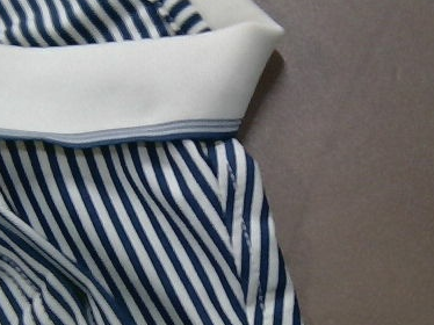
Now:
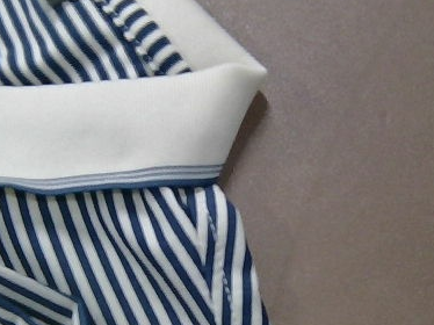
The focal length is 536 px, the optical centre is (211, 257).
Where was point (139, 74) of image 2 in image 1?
[161, 34]
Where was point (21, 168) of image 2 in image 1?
[51, 124]
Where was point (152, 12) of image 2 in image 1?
out of view
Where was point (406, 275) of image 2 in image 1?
[414, 222]
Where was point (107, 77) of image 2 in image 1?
[130, 37]
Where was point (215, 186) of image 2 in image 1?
[234, 139]
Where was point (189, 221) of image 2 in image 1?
[211, 171]
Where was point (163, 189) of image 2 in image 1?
[185, 142]
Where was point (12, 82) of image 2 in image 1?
[39, 44]
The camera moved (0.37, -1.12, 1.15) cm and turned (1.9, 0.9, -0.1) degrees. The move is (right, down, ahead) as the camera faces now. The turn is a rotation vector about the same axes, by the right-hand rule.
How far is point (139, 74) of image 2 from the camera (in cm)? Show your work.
Same point in image 1: (161, 34)
Lens distortion: small
With the camera's turn undone = (161, 34) rotated by (-1.9, -0.9, 0.1) degrees = (154, 54)
Parallax in y = 54 - 74 = -20 px
Pixels from centre = 54 - 257 = -203 px
Depth = (focal length * move down - pixels from centre * move ahead) / parallax = (536 * (-1.12) - (-203) * 1.15) / (-20) = (-600.32 - (-233.45)) / (-20) = -366.87 / (-20) = 18.3 cm
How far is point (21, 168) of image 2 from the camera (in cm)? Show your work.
Same point in image 1: (51, 124)
Lens distortion: small
With the camera's turn undone = (51, 124) rotated by (-1.9, -0.9, 0.1) degrees = (43, 142)
Parallax in y = 142 - 168 = -26 px
Pixels from centre = 142 - 257 = -115 px
Depth = (focal length * move down - pixels from centre * move ahead) / parallax = (536 * (-1.12) - (-115) * 1.15) / (-26) = (-600.32 - (-132.25)) / (-26) = -468.07 / (-26) = 18.0 cm
